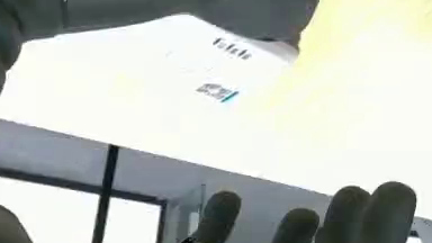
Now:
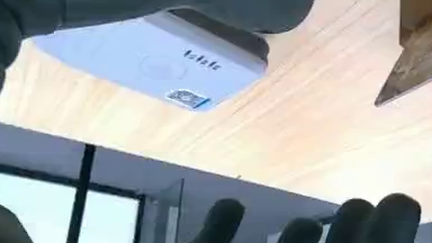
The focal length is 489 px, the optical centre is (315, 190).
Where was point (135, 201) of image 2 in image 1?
[157, 207]
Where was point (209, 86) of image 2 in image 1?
[238, 78]
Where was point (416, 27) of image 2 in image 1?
out of view
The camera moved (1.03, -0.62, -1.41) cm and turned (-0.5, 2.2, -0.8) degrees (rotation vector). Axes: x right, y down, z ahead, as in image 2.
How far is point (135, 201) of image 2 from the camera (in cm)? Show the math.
In image 1: (157, 207)
Lens distortion: small
With the camera's turn undone = (157, 207) rotated by (0.5, -2.2, 0.8) degrees = (136, 201)
Parallax in x = 136 - 135 = 1 px, too small to triangulate
Depth ≈ 337.3 cm
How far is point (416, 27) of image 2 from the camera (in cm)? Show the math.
In image 1: out of view, so can't triangulate
Depth ≈ 15.9 cm
